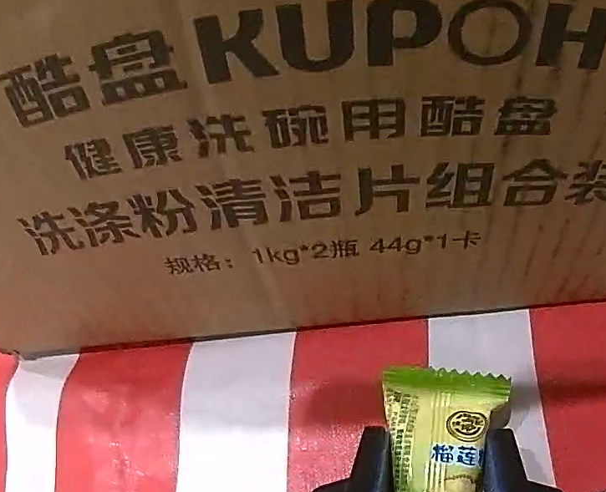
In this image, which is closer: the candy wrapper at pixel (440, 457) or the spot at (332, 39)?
spot at (332, 39)

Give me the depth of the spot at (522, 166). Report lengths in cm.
9.3

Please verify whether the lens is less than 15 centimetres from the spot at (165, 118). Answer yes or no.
Yes

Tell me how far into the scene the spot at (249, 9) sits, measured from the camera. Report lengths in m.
0.071

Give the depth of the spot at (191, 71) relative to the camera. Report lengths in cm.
8.0

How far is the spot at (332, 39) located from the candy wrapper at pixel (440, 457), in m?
0.089

